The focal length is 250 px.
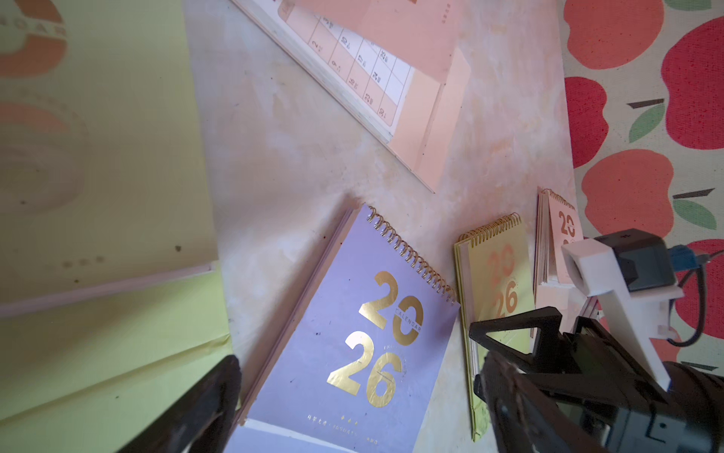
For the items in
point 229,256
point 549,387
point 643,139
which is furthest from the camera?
point 643,139

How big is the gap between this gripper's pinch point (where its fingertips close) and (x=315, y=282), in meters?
0.078

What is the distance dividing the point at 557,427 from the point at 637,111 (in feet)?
2.247

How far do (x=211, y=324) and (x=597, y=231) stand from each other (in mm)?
768

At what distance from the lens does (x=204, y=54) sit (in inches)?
5.30

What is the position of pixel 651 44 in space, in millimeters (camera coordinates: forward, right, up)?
(446, 520, 293)

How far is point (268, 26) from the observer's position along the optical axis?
15.0 cm

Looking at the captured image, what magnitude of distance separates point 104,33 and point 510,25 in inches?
17.55

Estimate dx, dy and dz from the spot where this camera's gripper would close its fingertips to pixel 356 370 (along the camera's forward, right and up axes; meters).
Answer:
(0.085, -0.001, -0.049)

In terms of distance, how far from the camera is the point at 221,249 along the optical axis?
0.139m

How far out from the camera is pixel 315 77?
0.564ft

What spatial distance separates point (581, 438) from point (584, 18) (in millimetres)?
729

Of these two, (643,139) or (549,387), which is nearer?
(549,387)

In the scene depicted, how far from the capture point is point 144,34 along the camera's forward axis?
4.33 inches

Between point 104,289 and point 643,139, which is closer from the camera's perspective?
point 104,289

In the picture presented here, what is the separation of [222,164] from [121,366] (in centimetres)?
9.7

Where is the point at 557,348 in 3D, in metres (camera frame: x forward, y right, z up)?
(0.217, 0.172, -0.102)

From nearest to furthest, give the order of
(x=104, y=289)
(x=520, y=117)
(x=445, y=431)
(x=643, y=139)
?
(x=104, y=289)
(x=445, y=431)
(x=520, y=117)
(x=643, y=139)

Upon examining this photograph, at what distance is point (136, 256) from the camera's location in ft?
0.364

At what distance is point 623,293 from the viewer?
0.505ft

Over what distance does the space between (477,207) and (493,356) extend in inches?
9.27

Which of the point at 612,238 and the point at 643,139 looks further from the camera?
the point at 643,139

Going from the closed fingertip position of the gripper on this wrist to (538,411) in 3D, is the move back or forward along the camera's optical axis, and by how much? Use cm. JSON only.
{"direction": "back", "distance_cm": 2.9}

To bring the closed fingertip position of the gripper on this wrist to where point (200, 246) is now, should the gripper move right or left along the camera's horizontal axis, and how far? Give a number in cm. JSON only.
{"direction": "left", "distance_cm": 7.8}

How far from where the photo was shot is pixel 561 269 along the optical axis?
0.386 m

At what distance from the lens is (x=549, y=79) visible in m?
0.444

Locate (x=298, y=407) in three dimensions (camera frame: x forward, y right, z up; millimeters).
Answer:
(155, -36, -106)
